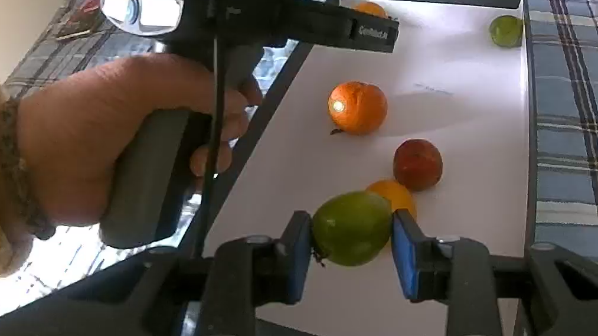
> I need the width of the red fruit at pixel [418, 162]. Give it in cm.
3 centimetres
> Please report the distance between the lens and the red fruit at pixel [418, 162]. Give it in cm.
25 centimetres
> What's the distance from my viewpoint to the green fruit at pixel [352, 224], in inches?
5 inches
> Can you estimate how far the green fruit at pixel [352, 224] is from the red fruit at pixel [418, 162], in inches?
5 inches
